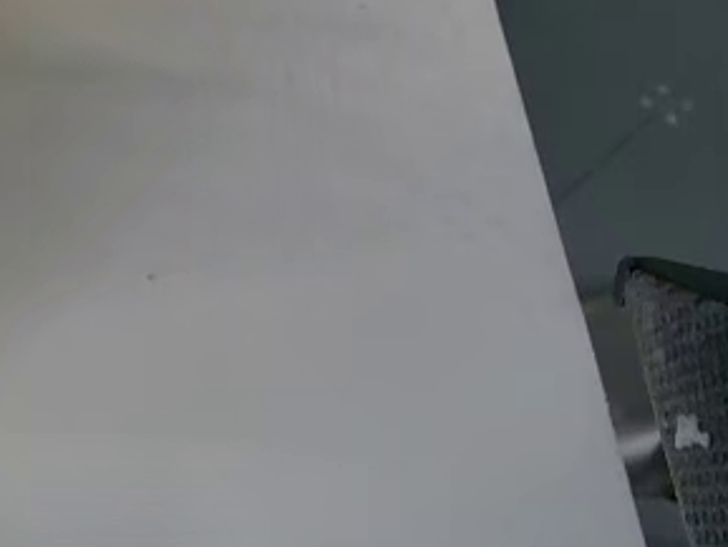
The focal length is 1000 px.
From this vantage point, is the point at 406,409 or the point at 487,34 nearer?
the point at 406,409

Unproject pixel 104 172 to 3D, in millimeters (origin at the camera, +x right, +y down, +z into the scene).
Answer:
(-85, -33, 317)

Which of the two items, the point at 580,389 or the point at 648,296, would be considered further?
the point at 580,389

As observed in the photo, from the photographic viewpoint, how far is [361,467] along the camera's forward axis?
0.277 metres

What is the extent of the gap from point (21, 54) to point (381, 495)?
7.74 inches

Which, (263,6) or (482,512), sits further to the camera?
(263,6)

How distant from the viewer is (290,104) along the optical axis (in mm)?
349

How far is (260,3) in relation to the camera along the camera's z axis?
37.6 cm

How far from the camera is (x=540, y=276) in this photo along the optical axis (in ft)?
1.064

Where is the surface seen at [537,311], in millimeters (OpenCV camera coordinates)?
(51, 11, 317)

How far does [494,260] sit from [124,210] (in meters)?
0.118

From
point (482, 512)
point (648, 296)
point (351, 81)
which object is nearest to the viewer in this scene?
point (648, 296)

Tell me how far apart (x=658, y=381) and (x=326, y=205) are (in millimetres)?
230

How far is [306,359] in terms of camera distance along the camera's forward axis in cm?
29.3

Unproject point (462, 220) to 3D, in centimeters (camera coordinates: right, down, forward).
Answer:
(3.1, -1.7, 33.2)

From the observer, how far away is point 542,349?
309 mm

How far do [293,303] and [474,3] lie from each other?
0.531 feet

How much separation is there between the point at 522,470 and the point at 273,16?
7.46 inches

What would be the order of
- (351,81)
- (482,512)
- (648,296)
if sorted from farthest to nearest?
1. (351,81)
2. (482,512)
3. (648,296)

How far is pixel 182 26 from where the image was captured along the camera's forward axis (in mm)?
361

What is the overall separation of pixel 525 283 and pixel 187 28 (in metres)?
0.152

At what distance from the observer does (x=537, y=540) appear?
0.276 meters

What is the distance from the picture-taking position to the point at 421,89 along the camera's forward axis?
364mm
